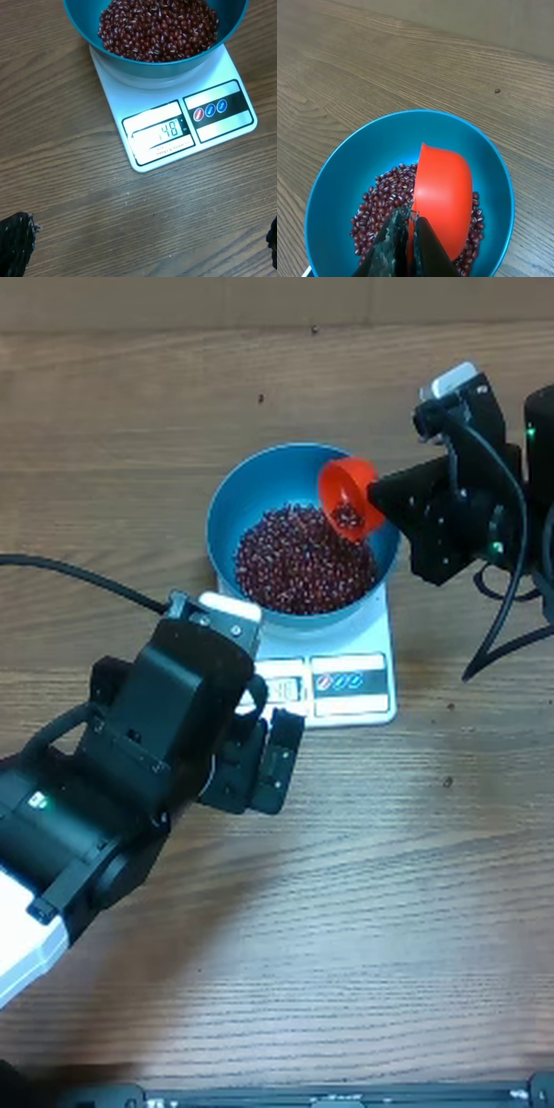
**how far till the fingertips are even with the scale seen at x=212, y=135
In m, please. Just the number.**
0.183

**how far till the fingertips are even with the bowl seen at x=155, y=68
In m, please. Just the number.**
0.148

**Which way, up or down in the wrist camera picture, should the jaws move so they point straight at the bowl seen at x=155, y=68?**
up

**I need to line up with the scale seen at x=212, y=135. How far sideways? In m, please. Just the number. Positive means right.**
+0.063

